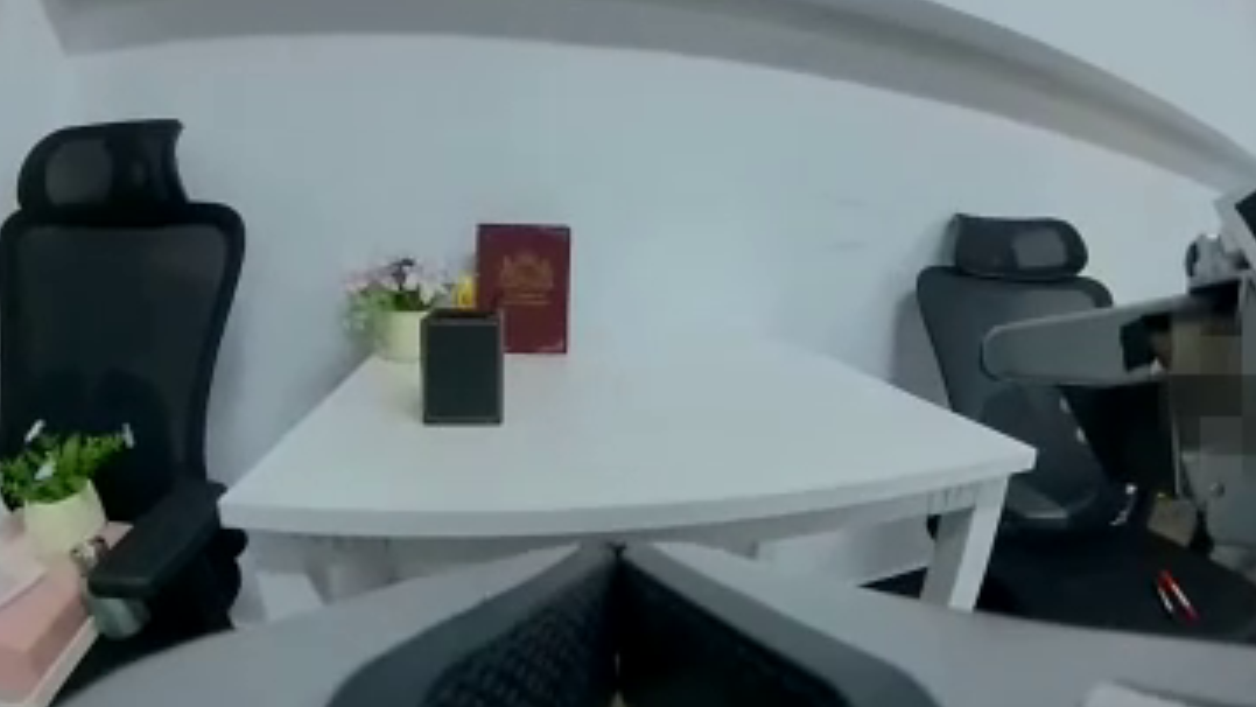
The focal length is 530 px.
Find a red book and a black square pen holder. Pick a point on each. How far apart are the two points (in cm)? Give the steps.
Red book: at (523, 264), depth ≈ 88.1 cm
Black square pen holder: at (460, 344), depth ≈ 54.7 cm
Difference in the image plane ≈ 10.4 cm
Depth difference = 88.1 - 54.7 = 33.4 cm
Total distance = sqrt(difference in the image plane^2 + depth difference^2) = sqrt(10.4^2 + 33.4^2) = 35.0 cm
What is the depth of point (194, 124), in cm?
81.4
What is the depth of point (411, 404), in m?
0.617
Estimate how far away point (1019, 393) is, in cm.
93.4
